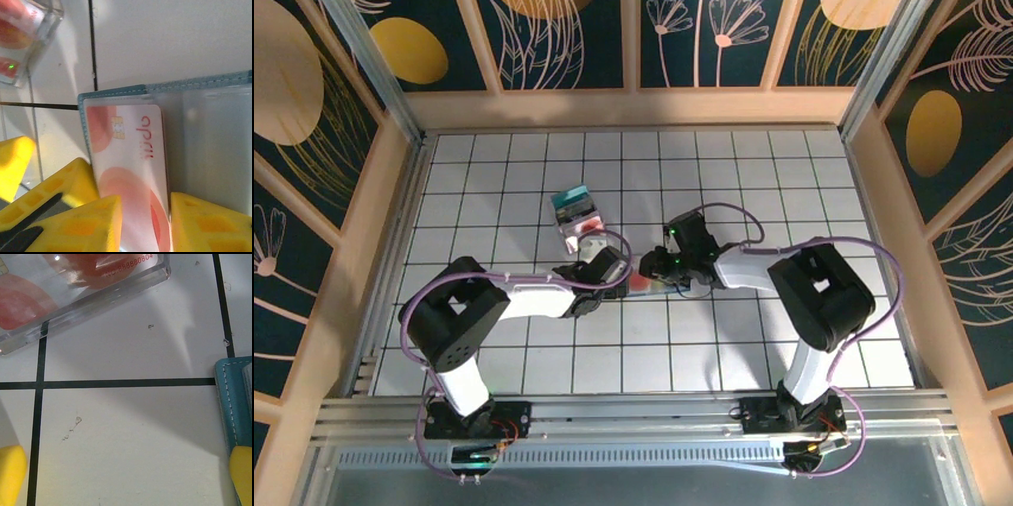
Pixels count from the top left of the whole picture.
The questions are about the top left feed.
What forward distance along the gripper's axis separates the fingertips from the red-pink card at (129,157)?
1.5 centimeters

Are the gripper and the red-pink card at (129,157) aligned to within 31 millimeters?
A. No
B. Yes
B.

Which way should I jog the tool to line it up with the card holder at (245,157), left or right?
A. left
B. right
B.

